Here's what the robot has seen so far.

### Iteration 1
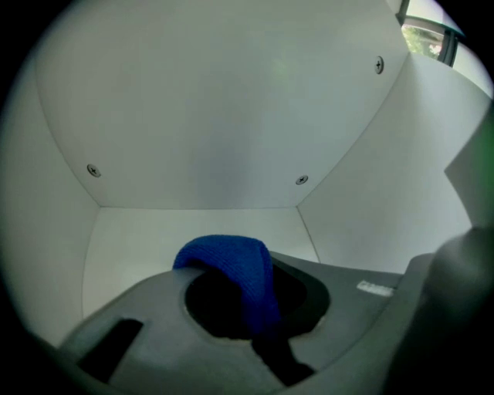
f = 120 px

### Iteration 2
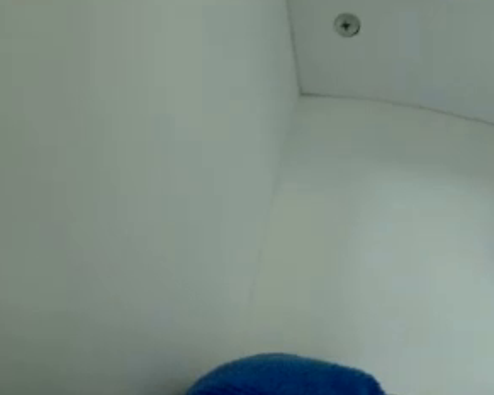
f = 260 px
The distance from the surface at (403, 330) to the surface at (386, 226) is 2.4 inches.
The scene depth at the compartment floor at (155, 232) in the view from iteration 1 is 3.7 inches.
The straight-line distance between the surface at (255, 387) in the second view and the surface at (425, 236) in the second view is 4.8 inches.
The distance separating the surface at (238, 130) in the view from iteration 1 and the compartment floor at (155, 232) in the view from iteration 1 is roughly 4.7 inches.
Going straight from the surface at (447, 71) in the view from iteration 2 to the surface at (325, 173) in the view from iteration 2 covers 4.1 inches.
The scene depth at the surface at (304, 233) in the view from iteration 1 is 6.0 inches.
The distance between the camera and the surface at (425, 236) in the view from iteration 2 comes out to 4.8 inches.
